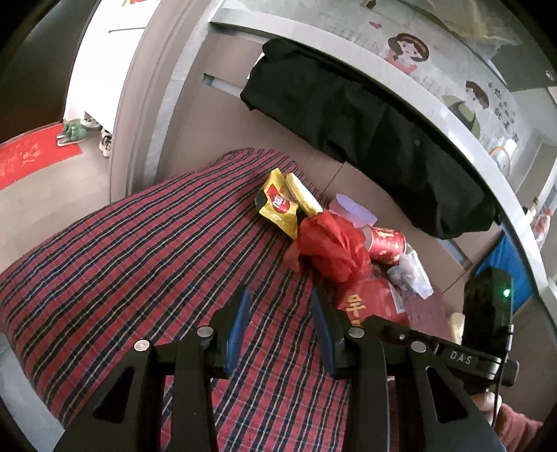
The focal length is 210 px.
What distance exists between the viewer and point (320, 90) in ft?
1.152

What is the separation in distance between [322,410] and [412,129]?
1.534 feet

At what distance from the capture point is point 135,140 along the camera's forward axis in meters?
0.466

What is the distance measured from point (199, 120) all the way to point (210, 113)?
0.045 meters

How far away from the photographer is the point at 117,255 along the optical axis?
0.476ft

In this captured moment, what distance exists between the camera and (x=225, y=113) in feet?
1.541

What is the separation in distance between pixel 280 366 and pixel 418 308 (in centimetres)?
32.0

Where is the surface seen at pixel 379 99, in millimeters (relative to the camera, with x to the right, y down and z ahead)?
(202, -273, 334)

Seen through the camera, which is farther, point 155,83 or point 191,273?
point 155,83

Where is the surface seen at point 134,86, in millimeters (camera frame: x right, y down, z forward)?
(-403, -413, 383)

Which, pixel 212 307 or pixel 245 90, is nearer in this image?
pixel 212 307

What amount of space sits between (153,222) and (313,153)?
366mm

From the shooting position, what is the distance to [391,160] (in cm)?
36.5

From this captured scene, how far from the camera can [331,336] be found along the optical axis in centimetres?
7.5

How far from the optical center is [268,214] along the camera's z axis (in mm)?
262

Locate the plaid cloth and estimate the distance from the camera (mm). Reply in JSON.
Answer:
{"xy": [139, 250], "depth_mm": 161}

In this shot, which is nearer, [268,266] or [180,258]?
[180,258]

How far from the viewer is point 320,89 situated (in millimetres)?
351
